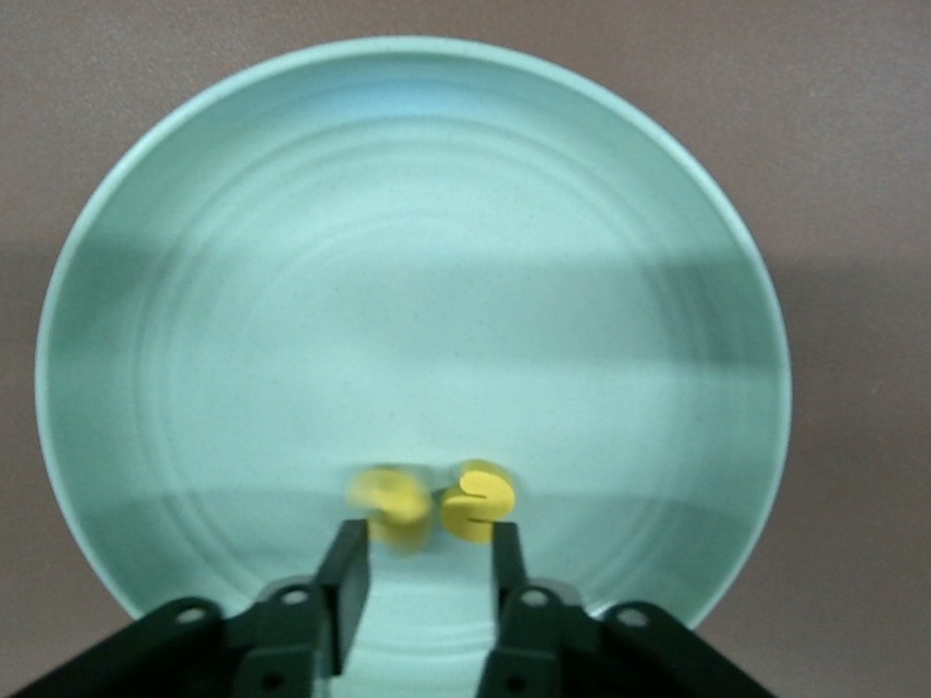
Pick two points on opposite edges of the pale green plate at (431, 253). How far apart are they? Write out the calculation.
Physical size ~ 18.4 cm
Edge pixels: (42, 320), (784, 336)
Size in the image = sqrt((784 - 42)**2 + (336 - 320)**2) = 742 px
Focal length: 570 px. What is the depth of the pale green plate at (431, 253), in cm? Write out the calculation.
Distance from the camera = focal length * physical size / size in the image = 570 * 18.4 / 742 = 14.1 cm
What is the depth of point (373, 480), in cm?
17.3
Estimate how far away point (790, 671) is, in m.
0.197
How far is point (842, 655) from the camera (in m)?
0.195
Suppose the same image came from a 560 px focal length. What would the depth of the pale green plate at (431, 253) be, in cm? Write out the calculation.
Distance from the camera = focal length * physical size / size in the image = 560 * 18.4 / 742 = 13.9 cm
